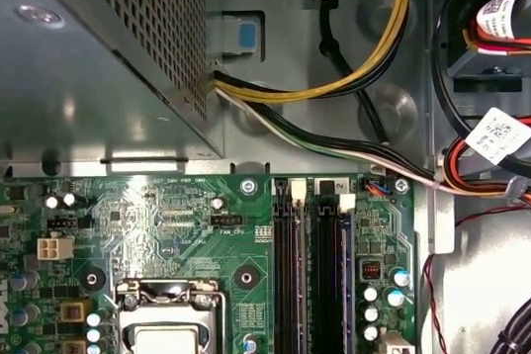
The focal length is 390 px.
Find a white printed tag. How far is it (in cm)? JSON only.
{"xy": [497, 134], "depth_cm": 11.3}
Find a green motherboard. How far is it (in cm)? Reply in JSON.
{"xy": [64, 252], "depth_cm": 18.2}
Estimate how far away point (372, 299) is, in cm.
17.7
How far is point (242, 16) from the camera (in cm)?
19.7
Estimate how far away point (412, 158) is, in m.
0.20
